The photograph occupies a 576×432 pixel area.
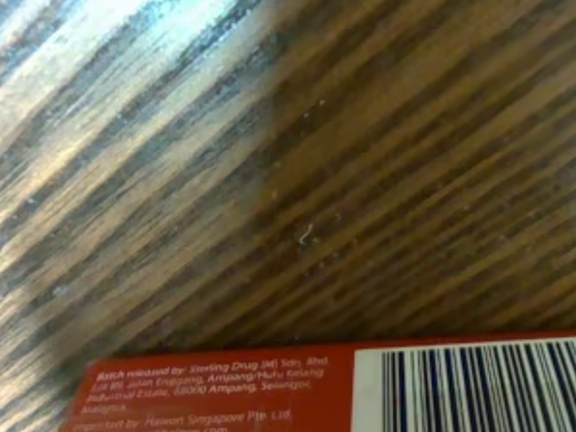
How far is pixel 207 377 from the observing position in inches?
3.08

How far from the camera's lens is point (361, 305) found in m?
0.079

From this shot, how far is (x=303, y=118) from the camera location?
0.224ft

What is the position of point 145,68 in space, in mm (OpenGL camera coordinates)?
(-14, 15, -68)

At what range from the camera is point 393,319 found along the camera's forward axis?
0.261ft

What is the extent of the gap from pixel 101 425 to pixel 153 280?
18mm

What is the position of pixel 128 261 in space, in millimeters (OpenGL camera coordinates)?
(-19, -6, -79)

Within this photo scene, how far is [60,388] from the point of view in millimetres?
91

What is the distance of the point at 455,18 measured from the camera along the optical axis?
0.062 meters

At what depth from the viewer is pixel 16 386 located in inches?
3.59

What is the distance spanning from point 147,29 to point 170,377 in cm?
4.1

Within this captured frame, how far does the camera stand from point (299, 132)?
6.9cm

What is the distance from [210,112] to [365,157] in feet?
0.057

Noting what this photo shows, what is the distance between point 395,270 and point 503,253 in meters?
0.013

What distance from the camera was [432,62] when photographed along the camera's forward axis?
2.51 inches

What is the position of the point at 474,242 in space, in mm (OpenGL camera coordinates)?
(22, -3, -73)

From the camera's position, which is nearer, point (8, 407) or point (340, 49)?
point (340, 49)

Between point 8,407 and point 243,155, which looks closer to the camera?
point 243,155

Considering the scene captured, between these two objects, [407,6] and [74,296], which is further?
[74,296]

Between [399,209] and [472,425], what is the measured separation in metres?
0.025
